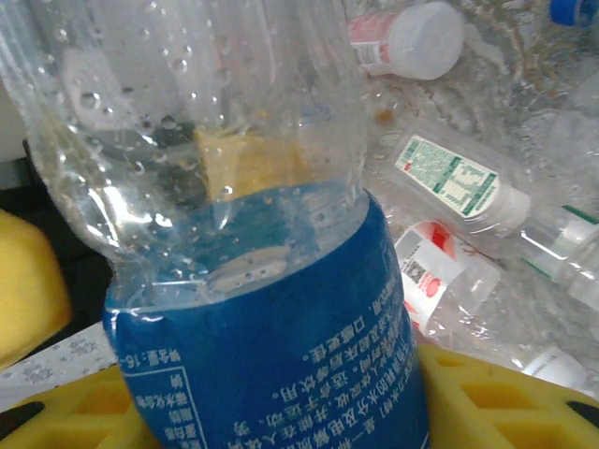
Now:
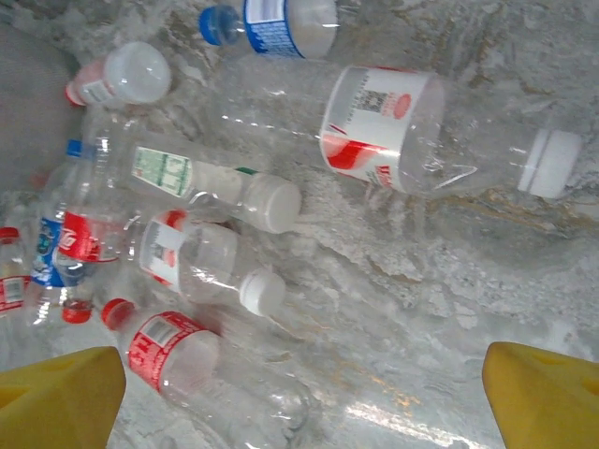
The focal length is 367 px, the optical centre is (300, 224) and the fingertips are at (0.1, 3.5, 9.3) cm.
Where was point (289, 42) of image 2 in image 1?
out of view
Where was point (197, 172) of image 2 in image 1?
[505, 195]
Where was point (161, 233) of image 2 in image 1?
[421, 249]
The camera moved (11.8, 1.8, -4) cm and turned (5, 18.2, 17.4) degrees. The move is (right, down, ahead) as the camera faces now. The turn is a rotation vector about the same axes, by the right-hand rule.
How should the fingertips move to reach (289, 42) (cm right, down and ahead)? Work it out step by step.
Match in image 1: out of view, so can't triangulate
Depth ≈ 24.5 cm
Right of the camera ≈ -0.7 cm
Down from the camera ≈ -12.3 cm
From the fingertips = (right, down, depth) - fingertips = (-0.7, -12.3, 24.5) - (0.1, 3.5, 9.3) = (-0.8, -15.8, 15.2) cm
Would closing now pinch that exact spot? no
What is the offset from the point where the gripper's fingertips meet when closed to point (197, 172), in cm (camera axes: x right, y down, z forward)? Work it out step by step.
Match in image 1: (505, 195)
Lens distortion: small
With the camera's turn undone = (505, 195) rotated by (-5, -18.2, -17.4) degrees = (361, 192)
Parallax in x = 361 - 197 = 164 px
Pixels from centre = 361 - 300 = 61 px
Depth = (focal length * move right - pixels from centre * move ahead) / parallax = (367 * 11.8 - 61 * (-4)) / 164 = (4330.6 - (-244)) / 164 = 4574.6 / 164 = 27.9 cm
Right of the camera = (x - centre x) * depth / focal length = (197 - 300) * 27.9 / 367 = -7.8 cm
Down from the camera = (y - centre y) * depth / focal length = (172 - 224) * 27.9 / 367 = -4.0 cm
From the fingertips = (right, down, depth) - fingertips = (-7.8, -4.0, 27.9) - (0.1, 3.5, 9.3) = (-7.9, -7.5, 18.6) cm
Would closing now pinch that exact spot? no
